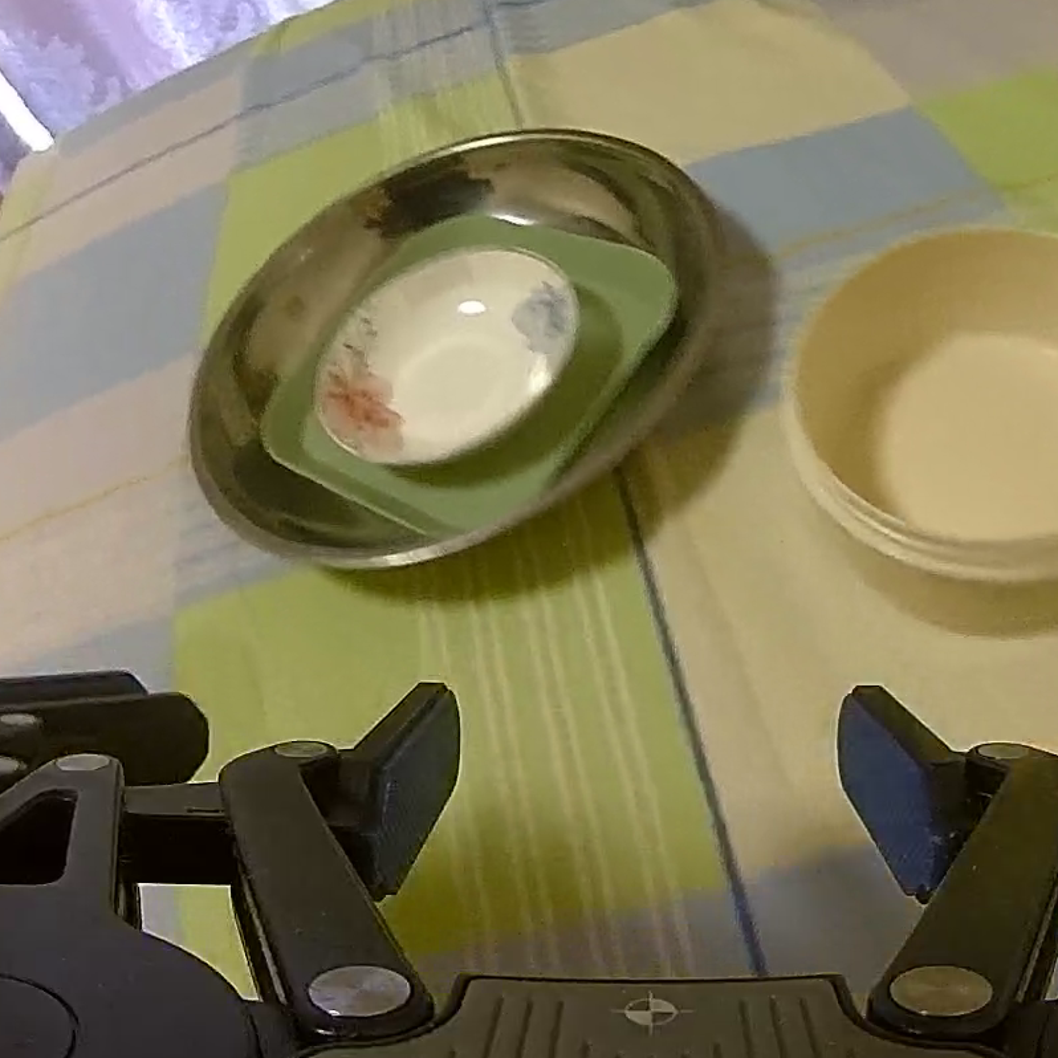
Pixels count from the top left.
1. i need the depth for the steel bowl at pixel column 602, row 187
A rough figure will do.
39 cm.
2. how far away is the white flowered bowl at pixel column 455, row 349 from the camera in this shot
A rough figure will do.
38 cm.
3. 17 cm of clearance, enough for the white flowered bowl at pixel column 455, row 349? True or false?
True.
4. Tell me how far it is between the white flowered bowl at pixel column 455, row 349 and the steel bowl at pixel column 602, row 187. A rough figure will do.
9 cm.
